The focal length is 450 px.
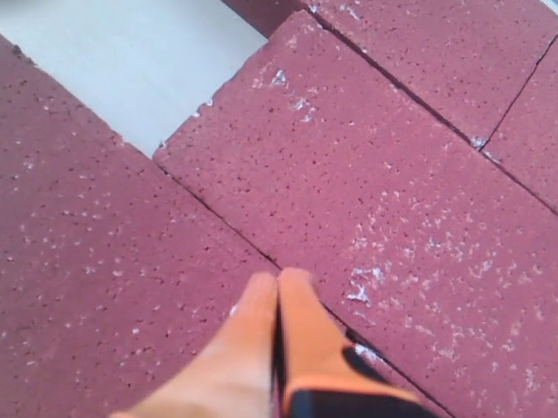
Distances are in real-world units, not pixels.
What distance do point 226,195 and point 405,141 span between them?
0.100 meters

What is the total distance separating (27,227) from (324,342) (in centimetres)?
15.6

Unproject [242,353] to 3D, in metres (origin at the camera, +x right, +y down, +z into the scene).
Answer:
(-0.006, 0.025, 0.079)

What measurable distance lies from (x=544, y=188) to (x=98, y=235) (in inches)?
8.99

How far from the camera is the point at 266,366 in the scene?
0.247 feet

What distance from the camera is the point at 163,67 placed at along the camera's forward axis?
27.0 cm

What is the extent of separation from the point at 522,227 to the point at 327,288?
112 millimetres

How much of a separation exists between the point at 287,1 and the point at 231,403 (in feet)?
0.776

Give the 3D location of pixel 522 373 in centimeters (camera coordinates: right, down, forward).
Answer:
(11.5, 7.7, 21.8)

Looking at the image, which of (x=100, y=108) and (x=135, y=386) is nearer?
(x=135, y=386)

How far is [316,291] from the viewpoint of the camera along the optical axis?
20.7cm

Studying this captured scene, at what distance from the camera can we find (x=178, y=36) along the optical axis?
0.277m

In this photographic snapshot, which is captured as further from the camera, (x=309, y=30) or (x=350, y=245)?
(x=309, y=30)

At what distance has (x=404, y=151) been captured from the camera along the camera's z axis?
0.770ft

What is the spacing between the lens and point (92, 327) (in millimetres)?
187

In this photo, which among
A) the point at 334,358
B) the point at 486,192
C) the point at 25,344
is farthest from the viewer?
the point at 486,192

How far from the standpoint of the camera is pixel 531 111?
25.7 cm

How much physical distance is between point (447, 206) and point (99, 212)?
0.550ft

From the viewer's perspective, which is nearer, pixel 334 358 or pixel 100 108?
pixel 334 358

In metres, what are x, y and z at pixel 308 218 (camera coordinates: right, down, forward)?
(0.014, 0.005, 0.215)

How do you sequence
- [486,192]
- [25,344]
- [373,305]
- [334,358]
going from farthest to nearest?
[486,192] → [373,305] → [25,344] → [334,358]

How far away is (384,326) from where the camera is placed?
8.25 inches

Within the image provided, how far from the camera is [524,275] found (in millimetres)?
231
